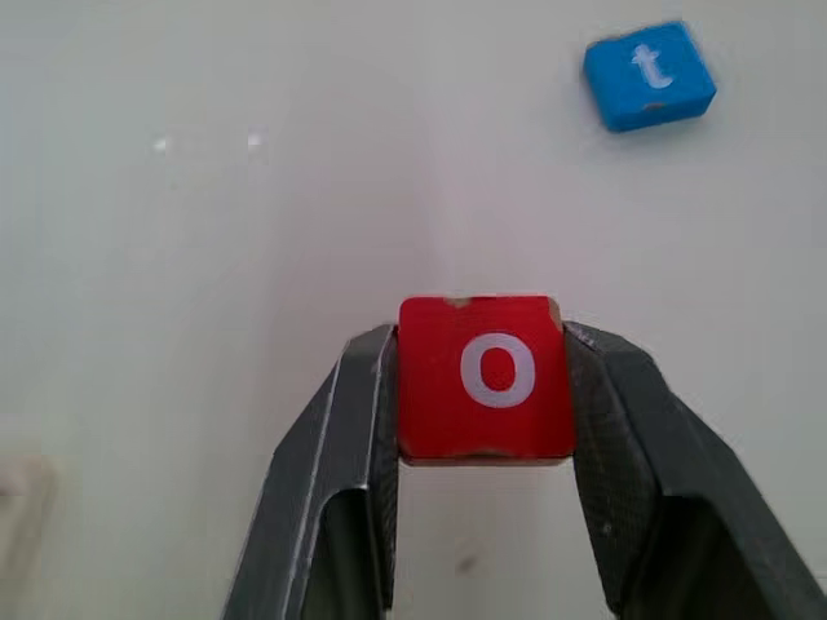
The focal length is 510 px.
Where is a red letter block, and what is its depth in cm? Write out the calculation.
Position in the image: (483, 377)
Endpoints: (485, 298), (487, 457)
Size in the image = sqrt((487 - 485)^2 + (457 - 298)^2) = 159 px
Actual size: about 2.9 cm
Depth = focal length * actual size / size in the image = 510 * 2.9 / 159 = 9.3 cm
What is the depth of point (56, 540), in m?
0.13
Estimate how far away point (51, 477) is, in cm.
13.9
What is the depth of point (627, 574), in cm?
6.5
